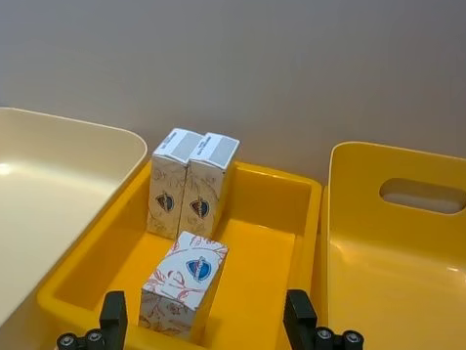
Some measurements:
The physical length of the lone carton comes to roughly 6.9 cm.
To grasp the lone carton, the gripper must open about 3.6 cm.
